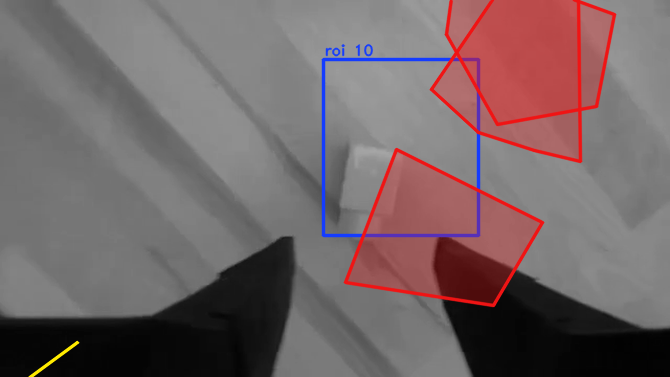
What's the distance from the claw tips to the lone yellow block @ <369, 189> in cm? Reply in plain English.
9.7cm, roughly.
